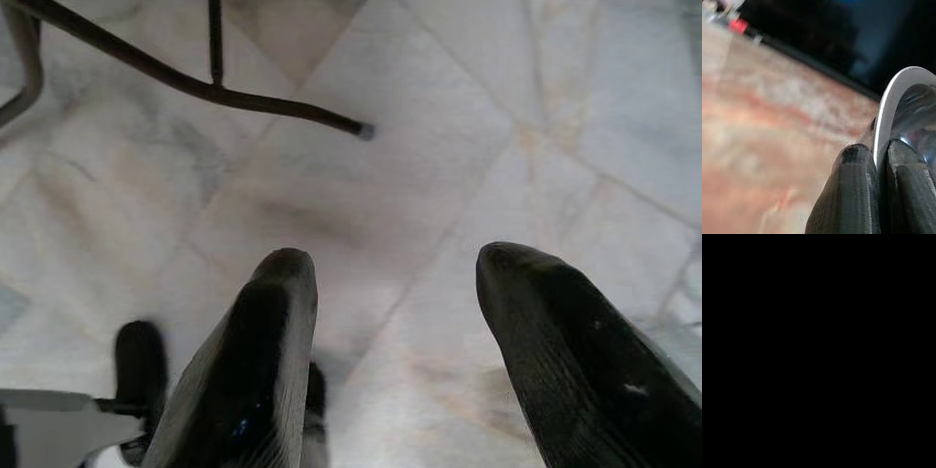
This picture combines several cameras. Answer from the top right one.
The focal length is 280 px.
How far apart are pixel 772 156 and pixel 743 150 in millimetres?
35

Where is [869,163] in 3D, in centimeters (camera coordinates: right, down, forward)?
(1.4, 1.3, 7.5)

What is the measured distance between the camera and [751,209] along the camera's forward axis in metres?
0.258

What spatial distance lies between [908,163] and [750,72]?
1.754 ft

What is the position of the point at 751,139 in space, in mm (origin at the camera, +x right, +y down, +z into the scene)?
(-84, 30, 363)

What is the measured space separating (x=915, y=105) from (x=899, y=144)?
72 millimetres

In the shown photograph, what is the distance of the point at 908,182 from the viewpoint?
65 millimetres

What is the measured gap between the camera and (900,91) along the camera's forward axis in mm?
117

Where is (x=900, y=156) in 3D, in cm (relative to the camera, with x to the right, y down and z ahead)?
(2.4, 1.2, 8.0)

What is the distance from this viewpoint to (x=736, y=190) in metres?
0.271

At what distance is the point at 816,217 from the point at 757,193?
231 mm

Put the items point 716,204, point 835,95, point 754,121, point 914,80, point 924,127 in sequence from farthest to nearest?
point 835,95 > point 754,121 > point 716,204 > point 924,127 > point 914,80

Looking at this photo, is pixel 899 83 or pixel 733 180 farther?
pixel 733 180

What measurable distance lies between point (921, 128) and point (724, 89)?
0.355m

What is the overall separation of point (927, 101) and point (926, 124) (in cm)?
1.9

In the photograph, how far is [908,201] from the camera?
6.1 centimetres

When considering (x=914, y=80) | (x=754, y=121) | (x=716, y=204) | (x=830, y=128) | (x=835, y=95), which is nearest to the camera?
(x=914, y=80)

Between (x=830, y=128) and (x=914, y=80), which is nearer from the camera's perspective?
(x=914, y=80)

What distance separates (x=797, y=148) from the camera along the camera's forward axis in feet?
1.303

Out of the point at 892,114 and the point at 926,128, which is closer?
the point at 892,114

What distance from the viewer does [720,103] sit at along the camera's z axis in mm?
408

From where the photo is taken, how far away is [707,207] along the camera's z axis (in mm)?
240

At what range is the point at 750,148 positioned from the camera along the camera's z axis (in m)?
0.345
